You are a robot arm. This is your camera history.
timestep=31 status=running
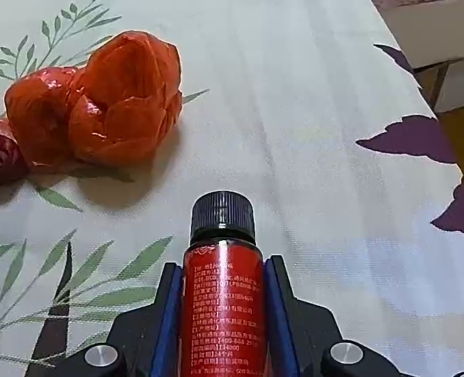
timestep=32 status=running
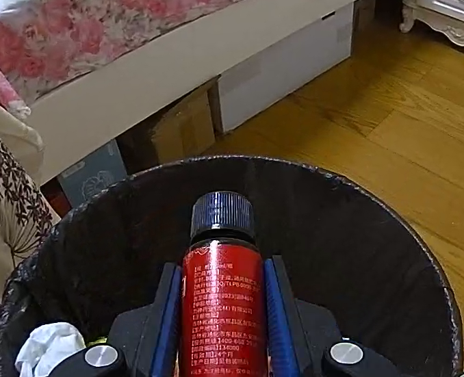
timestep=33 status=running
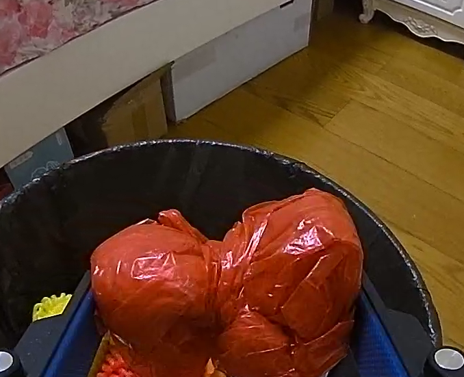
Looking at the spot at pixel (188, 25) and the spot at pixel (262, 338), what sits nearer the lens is the spot at pixel (262, 338).
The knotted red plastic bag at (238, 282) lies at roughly 9.7 centimeters from the camera.
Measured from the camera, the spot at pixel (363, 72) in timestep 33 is 137.8 centimeters away.
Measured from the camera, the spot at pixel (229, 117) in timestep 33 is 119.4 centimeters away.
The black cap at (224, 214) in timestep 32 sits 12.3 centimeters from the camera.
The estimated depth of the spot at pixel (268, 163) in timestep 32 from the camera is 30.4 centimeters.
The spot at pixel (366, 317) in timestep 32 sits 26.9 centimeters from the camera.
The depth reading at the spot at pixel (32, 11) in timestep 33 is 60.1 centimeters.
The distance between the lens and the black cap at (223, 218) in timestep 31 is 12.0 centimeters.
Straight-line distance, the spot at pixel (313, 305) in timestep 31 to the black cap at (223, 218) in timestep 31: 3.8 centimeters.
